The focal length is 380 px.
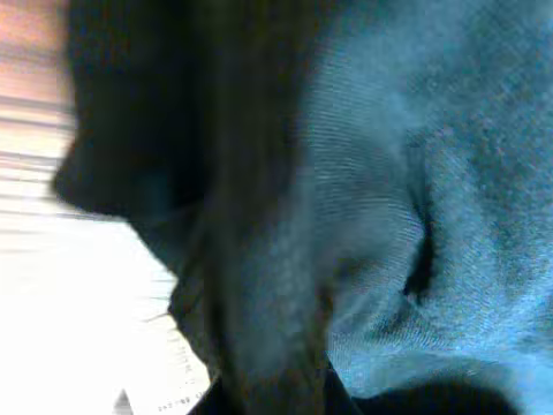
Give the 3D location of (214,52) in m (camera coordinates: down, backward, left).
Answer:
(-0.030, -0.072, 0.012)

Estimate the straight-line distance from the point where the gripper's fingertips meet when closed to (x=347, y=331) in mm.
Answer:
35

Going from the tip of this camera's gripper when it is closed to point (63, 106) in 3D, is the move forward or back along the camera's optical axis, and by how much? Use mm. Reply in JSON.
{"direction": "back", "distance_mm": 25}

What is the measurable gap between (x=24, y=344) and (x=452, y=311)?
0.421 ft

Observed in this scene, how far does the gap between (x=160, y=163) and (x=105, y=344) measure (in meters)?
0.064

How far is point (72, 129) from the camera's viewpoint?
0.239ft

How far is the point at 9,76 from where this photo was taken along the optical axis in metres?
0.066

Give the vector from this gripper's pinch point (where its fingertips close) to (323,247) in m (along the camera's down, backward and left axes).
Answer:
(-0.023, -0.007, -0.013)

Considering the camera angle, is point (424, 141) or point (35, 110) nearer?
point (35, 110)

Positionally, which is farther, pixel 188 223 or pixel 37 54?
pixel 188 223

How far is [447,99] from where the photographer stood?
0.092m

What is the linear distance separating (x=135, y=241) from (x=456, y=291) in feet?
0.311

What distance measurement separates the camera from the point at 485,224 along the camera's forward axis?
0.107 m

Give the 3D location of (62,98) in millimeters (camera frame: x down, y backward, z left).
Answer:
(-20, -69, 40)

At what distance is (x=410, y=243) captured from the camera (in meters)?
0.109

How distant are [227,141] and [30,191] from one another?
4.3cm

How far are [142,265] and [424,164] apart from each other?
3.09 inches

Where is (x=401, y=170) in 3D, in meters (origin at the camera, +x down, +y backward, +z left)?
(-0.010, -0.101, -0.034)

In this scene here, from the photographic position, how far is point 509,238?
4.32 inches

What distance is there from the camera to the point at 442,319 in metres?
0.120

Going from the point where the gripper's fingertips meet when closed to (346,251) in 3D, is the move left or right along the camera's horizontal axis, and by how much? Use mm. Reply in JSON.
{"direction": "right", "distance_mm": 20}

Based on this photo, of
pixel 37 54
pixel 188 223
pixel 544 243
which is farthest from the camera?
pixel 544 243

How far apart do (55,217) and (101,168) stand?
0.017m

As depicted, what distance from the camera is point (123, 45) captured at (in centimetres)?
6.6

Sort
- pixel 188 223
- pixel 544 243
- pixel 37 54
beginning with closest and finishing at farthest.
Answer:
pixel 37 54
pixel 188 223
pixel 544 243

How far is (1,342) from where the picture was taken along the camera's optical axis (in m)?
0.104

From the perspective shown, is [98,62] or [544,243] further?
[544,243]
